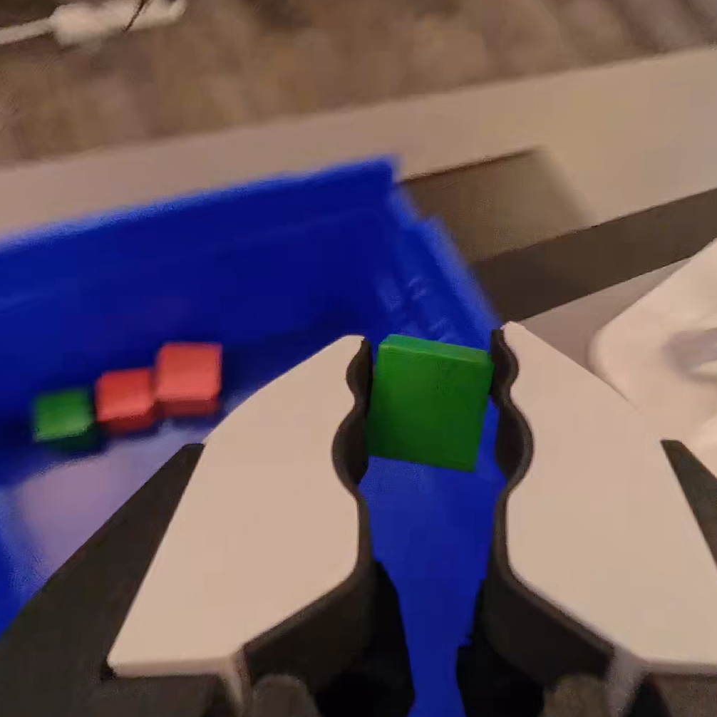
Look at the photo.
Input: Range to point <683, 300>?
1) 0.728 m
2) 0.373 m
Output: 2
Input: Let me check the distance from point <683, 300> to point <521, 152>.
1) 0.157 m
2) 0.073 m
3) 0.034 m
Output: 1
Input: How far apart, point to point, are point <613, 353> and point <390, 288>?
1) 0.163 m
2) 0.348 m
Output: 1
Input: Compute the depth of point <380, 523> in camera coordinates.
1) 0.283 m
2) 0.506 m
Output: 1
